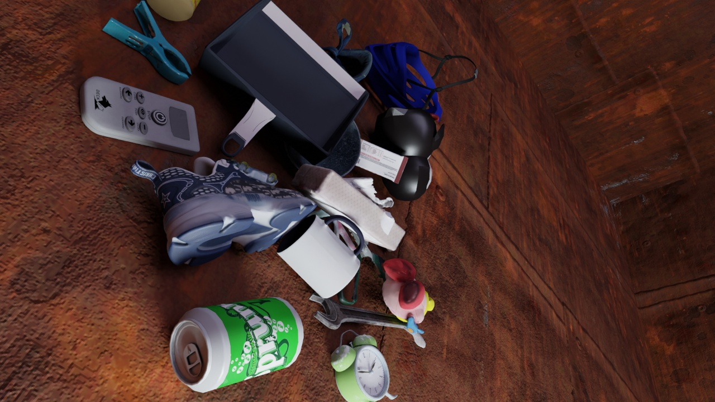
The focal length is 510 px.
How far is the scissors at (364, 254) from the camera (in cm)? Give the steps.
Edges: (344, 225), (346, 305)
Real size parallel to the image plane ≈ 13.6 cm
Size in the image = √((346 − 344)² + (305 − 225)²) = 80 px
Distance from the camera = focal length × real size ÷ size in the image = 510 × 13.6 ÷ 80 = 86.7 cm
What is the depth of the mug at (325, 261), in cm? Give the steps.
Edges: (297, 223), (353, 278)
Real size parallel to the image plane ≈ 11.4 cm
Size in the image = √((353 − 297)² + (278 − 223)²) = 78 px
Distance from the camera = focal length × real size ÷ size in the image = 510 × 11.4 ÷ 78 = 74.5 cm
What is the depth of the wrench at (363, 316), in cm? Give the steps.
Edges: (310, 299), (407, 327)
Real size parallel to the image plane ≈ 16.4 cm
Size in the image = √((407 − 310)² + (327 − 299)²) = 101 px
Distance from the camera = focal length × real size ÷ size in the image = 510 × 16.4 ÷ 101 = 82.8 cm
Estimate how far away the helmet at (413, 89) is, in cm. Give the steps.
Edges: (366, 47), (478, 74)
Real size parallel to the image plane ≈ 26.1 cm
Size in the image = √((478 − 366)² + (74 − 47)²) = 115 px
Distance from the camera = focal length × real size ÷ size in the image = 510 × 26.1 ÷ 115 = 115.7 cm
